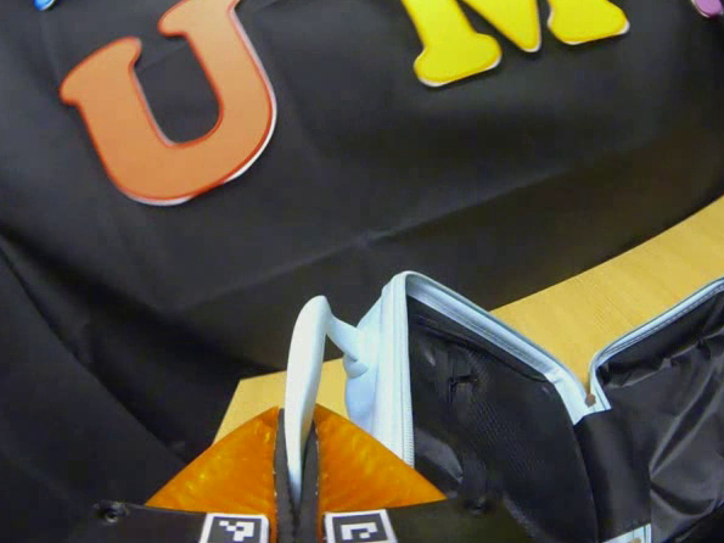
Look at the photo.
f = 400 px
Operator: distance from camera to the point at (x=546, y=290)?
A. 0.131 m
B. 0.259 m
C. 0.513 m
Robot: C.
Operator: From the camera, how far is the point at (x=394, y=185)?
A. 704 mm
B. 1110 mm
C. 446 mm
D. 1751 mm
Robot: C.
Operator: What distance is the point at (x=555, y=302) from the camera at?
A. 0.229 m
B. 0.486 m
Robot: B.
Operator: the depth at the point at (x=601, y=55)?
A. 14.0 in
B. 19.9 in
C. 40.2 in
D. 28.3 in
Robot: A.
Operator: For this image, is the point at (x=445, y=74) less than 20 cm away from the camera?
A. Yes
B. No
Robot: B.
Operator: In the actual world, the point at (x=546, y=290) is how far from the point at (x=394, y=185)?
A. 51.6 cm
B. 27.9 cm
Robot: B.
